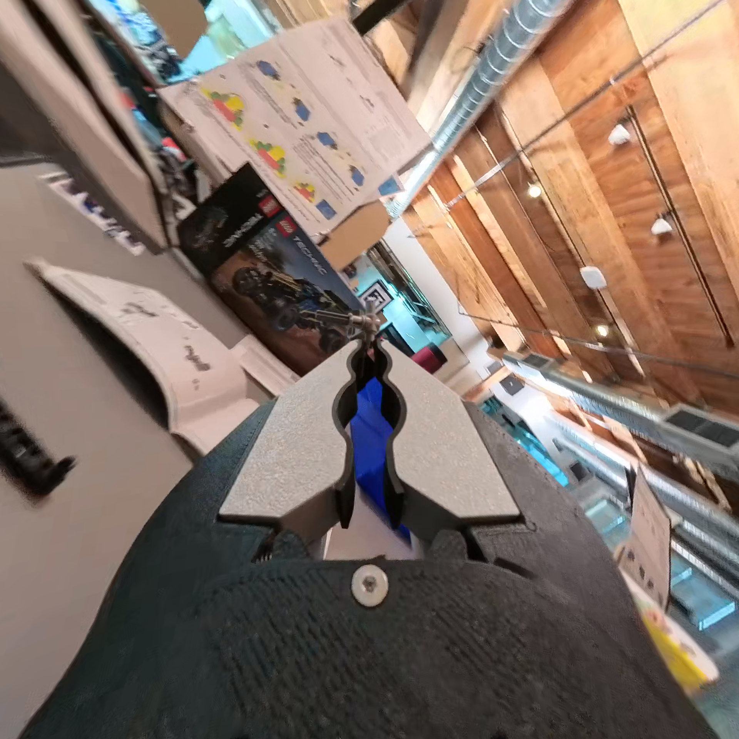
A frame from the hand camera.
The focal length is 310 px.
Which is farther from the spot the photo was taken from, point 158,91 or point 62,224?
Point 158,91.
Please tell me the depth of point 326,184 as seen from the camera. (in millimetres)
530 mm.
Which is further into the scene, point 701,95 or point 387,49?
Point 387,49.
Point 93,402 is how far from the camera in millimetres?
157 mm.
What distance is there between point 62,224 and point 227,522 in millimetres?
299 mm.
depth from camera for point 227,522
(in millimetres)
63 mm.
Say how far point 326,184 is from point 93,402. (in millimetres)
505 mm.
